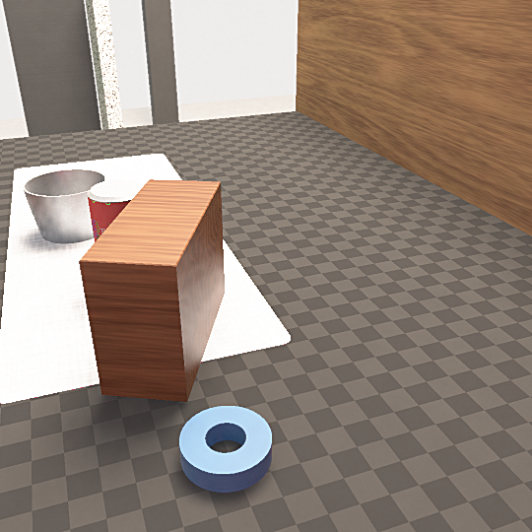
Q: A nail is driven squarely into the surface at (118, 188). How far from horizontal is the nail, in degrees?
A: 90°.
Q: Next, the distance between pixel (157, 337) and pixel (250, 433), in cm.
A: 11 centimeters.
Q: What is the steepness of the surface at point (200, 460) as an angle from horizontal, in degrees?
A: 0°.
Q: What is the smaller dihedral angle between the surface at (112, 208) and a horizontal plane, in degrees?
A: 90°.
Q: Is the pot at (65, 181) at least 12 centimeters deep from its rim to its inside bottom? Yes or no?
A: No.
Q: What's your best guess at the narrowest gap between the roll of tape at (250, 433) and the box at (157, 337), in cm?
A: 4 centimeters.
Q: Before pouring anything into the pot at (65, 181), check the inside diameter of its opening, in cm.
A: 11 centimeters.
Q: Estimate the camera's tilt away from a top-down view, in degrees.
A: 62°.
